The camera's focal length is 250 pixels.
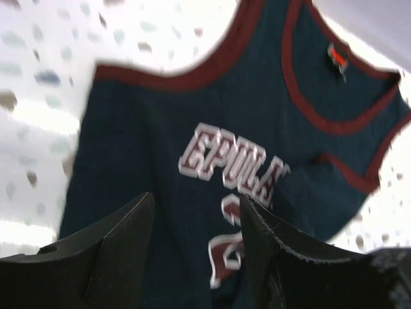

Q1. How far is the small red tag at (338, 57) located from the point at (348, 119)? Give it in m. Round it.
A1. About 0.09 m.

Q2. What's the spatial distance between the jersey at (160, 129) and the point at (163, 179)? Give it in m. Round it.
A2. The distance is about 0.05 m.

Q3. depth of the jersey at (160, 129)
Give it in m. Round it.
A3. Around 0.27 m.

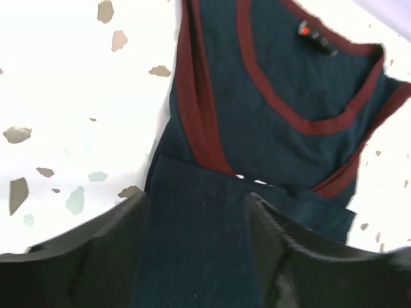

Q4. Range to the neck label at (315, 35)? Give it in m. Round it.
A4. It's 0.28 m away.

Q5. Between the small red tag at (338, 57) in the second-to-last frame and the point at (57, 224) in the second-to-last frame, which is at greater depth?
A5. The small red tag at (338, 57) in the second-to-last frame is the more distant one.

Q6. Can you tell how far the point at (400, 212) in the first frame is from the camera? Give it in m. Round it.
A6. About 0.43 m.

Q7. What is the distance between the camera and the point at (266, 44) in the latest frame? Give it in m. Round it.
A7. It's roughly 0.26 m from the lens.

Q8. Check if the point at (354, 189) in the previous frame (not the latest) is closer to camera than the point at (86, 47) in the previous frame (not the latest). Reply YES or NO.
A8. NO.

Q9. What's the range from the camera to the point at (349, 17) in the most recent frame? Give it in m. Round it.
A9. 0.32 m or so.

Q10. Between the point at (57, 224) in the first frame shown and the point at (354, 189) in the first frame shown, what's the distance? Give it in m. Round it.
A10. It's about 0.37 m.

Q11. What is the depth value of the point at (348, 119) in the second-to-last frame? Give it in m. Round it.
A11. 0.37 m or so.

